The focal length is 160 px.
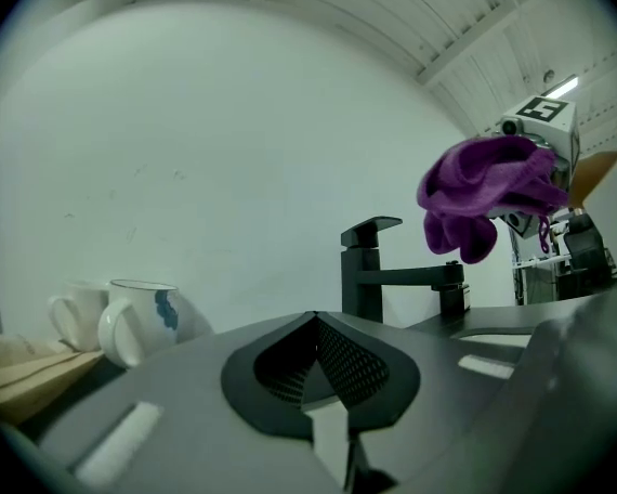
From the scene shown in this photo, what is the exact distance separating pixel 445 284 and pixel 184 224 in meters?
0.30

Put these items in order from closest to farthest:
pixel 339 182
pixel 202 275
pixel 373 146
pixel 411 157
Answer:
pixel 202 275
pixel 339 182
pixel 373 146
pixel 411 157

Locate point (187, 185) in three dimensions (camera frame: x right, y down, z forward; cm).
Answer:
(-18.1, -8.8, 20.4)

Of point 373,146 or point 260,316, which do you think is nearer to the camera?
point 260,316

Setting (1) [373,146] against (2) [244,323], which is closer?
(2) [244,323]

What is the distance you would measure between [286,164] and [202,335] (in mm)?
293

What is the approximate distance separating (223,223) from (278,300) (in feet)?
0.44

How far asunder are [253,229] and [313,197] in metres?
0.11

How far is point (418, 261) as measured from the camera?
34.2cm

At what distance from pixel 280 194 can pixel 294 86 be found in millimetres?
330

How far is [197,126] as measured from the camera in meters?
0.22

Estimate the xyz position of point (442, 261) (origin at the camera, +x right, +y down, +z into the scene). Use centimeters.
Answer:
(37.4, 4.7, 38.0)

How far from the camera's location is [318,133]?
0.987 feet

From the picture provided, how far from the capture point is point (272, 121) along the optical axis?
268 mm

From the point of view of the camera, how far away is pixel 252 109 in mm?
257

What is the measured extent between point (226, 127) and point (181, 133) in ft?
0.27

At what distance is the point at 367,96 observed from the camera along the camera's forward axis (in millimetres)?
404

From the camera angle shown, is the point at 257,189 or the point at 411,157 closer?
the point at 257,189

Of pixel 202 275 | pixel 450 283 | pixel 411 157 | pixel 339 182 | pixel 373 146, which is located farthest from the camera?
pixel 411 157

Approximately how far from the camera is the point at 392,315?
29.5cm

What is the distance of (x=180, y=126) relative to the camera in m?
0.20

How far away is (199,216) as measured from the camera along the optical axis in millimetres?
206

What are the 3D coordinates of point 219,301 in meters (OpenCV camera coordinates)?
(-0.119, 0.074, 0.201)
